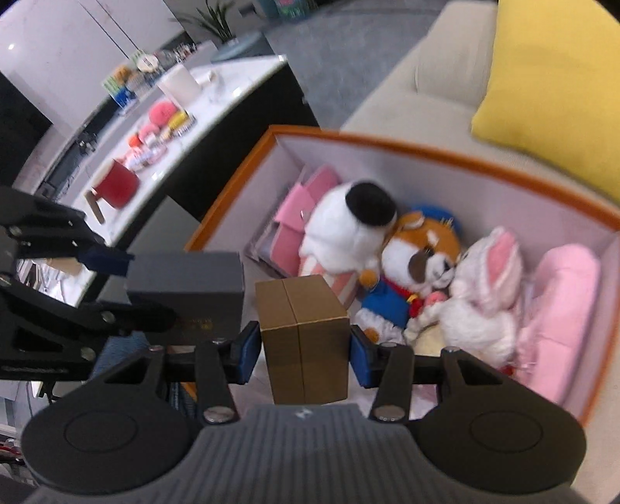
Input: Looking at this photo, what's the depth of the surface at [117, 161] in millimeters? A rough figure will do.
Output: 536
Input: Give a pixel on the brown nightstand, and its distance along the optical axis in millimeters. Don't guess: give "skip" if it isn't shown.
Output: skip
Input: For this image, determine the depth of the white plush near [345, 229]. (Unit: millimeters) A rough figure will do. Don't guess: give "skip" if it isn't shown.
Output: 218
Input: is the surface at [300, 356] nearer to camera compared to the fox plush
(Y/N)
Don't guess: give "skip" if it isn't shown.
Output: Y.
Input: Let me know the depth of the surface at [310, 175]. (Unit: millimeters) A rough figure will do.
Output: 277
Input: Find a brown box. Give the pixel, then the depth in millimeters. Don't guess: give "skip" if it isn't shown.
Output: [306, 341], 118 mm
